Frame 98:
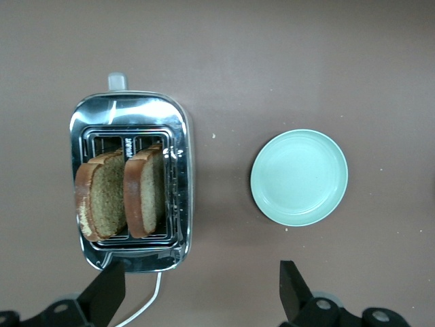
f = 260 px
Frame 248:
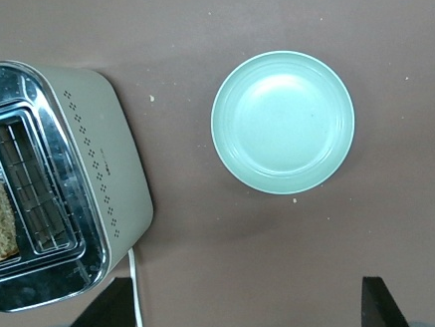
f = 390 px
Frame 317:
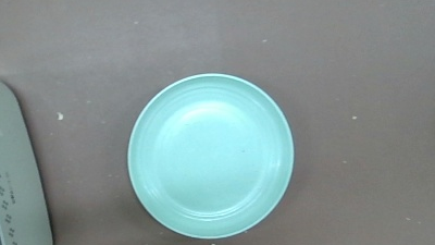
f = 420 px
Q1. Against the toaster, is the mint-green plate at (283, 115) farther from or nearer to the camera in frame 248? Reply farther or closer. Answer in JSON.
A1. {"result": "farther"}

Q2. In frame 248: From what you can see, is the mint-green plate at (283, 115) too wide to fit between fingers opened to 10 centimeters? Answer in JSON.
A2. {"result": true}

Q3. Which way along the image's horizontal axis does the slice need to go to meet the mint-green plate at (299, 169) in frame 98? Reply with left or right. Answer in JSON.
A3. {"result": "right"}

